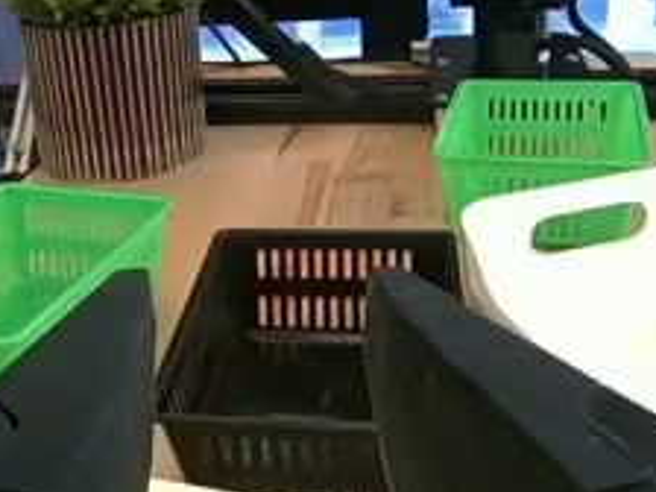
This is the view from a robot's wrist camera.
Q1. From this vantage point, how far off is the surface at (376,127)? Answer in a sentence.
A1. Its depth is about 0.799 meters.

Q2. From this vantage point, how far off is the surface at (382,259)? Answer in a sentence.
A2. Its depth is about 0.465 meters.

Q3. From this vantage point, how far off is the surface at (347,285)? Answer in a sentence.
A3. Its depth is about 0.477 meters.

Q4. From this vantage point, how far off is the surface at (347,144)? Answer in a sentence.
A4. Its depth is about 0.769 meters.

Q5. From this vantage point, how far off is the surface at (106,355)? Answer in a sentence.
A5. Its depth is about 0.080 meters.

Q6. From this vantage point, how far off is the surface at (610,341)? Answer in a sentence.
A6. Its depth is about 0.455 meters.

